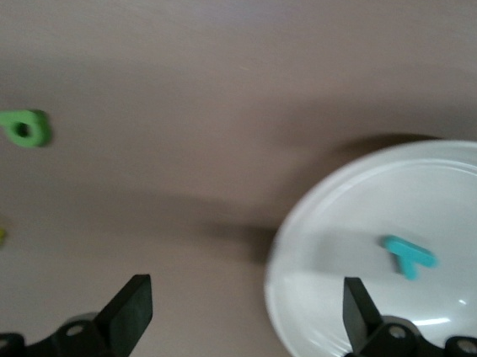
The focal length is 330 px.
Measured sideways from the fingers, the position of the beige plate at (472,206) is 14 centimeters right.
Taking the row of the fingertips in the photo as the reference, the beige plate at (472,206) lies above it.
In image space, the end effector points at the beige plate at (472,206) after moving up.
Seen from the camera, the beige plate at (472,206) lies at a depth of 20 centimeters.
